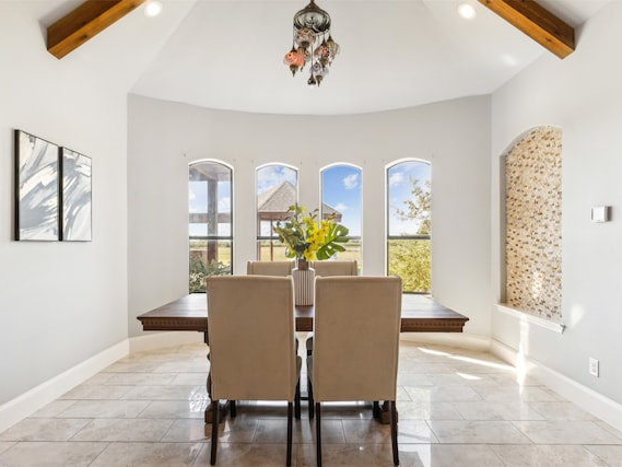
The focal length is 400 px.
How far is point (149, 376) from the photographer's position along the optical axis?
3.43m

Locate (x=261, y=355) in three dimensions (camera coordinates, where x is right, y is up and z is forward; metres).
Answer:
(-0.26, -0.65, 2.10)

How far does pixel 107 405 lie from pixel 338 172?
3.44m

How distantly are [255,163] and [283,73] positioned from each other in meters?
1.11

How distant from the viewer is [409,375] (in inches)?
139

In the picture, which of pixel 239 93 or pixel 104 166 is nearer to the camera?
pixel 104 166

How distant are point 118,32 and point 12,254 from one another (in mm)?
1981

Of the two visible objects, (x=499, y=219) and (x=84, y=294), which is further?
(x=499, y=219)

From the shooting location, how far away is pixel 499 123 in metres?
4.17

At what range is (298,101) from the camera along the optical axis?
4607 mm

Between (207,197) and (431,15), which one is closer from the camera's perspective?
(431,15)

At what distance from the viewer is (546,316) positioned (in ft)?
11.4

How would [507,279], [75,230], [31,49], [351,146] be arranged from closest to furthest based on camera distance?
[31,49] → [75,230] → [507,279] → [351,146]

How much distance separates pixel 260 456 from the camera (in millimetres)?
2205

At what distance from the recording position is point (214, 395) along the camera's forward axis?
84.3 inches

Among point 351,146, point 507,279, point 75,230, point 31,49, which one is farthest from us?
point 351,146

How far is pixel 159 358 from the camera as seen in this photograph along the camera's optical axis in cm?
398

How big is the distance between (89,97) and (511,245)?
13.8 feet

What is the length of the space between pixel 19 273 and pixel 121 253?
1.46 meters

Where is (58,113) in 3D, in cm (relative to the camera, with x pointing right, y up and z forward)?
(-196, 93, 305)

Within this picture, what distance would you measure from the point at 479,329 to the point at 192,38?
13.7 ft

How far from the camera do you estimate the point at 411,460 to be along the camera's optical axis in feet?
7.11

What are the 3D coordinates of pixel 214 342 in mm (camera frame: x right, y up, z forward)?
(-512, -580, 2106)
